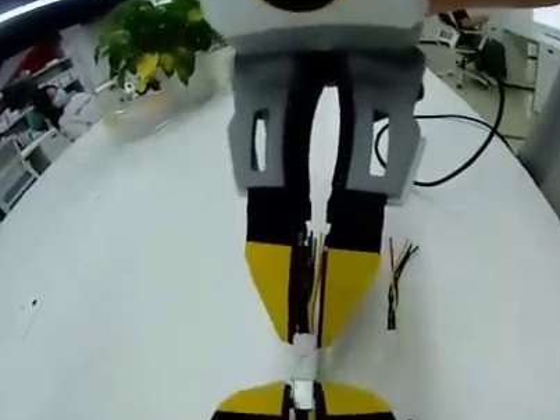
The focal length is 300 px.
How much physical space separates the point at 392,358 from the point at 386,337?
14 millimetres

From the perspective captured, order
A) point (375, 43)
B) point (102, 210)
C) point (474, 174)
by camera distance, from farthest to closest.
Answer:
point (102, 210), point (474, 174), point (375, 43)

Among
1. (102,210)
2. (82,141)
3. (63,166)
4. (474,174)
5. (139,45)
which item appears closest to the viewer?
(474,174)

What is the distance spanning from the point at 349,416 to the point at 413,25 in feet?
0.418

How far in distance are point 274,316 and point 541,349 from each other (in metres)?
0.172

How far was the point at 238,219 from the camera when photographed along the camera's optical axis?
28.0cm

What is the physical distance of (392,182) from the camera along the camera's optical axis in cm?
10.6

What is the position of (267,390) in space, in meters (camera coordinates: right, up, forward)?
(-0.006, -0.067, 0.095)

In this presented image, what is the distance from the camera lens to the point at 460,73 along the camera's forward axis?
2.574 meters

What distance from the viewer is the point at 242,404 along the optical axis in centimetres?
7.9

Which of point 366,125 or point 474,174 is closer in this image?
point 366,125

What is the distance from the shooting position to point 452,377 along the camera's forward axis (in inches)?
4.95

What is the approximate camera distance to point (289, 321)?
12.1 cm

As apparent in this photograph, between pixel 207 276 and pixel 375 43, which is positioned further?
pixel 207 276

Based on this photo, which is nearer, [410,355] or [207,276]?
[410,355]

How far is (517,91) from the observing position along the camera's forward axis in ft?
7.682

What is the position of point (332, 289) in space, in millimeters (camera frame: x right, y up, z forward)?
(21, -32, 112)

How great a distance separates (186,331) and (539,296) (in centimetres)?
26.2

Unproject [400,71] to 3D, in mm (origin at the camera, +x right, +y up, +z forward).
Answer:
(46, 57, 101)

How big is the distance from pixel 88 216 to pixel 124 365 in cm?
29.1

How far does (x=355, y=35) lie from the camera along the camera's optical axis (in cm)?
9.1

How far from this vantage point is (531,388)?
0.325 ft

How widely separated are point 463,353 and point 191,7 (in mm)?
712
